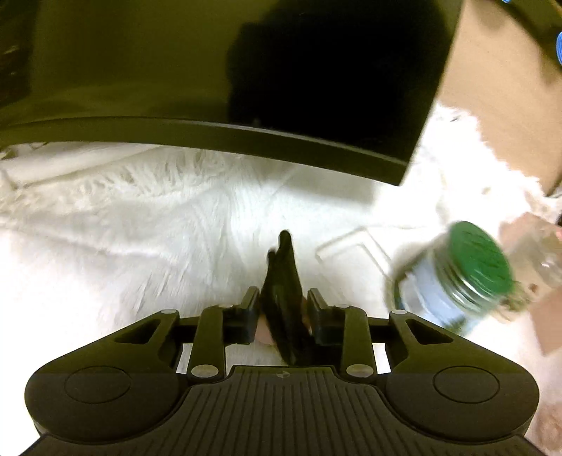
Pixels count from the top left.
Q: What distance separates the white fluffy rug near x=141, y=217 from the black flat panel near x=211, y=87, in cm? No need to be exact.
A: About 9cm, straight-line.
Q: Depth to the white fluffy rug near x=141, y=217, please. In cm, please. No need to be exact.
A: Close to 15cm.
Q: How far back from the lens is the black flat panel near x=211, y=87, in cm? No need to be exact.
A: Depth: 14cm.
